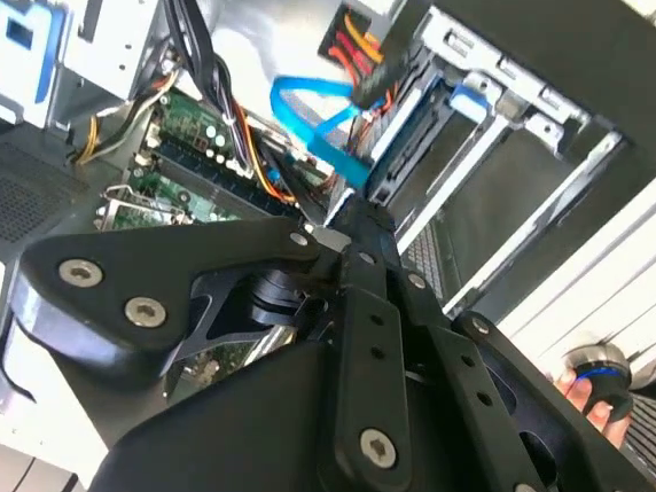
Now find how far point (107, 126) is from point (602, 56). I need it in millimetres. Estimated: 359 millimetres.
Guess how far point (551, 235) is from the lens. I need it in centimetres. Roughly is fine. I'd estimate 21 centimetres.
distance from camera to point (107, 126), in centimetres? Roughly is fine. It's 38 centimetres away.
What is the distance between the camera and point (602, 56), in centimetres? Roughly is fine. Roughly 17 centimetres from the viewpoint.
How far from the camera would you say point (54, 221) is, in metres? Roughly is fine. Looks like 0.32 metres.
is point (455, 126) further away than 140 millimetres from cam yes
